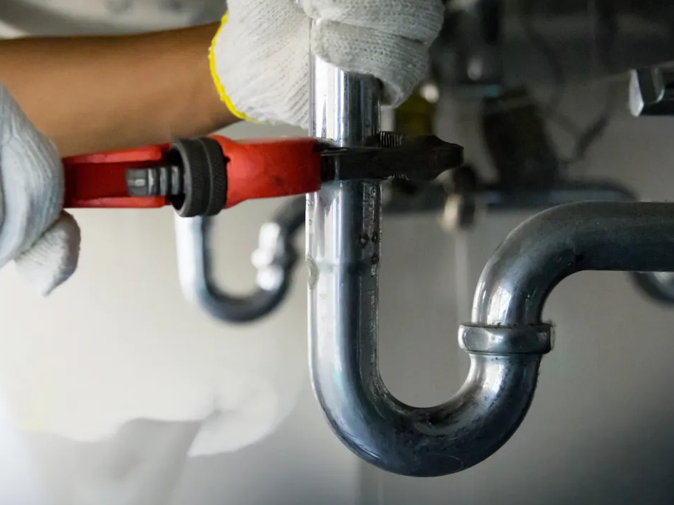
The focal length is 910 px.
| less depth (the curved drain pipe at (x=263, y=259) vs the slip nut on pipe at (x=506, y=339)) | the slip nut on pipe |
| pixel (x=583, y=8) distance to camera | 0.643 m |
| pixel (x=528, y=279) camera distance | 0.445 m |
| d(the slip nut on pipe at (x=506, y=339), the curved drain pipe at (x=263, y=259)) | 0.426 m |
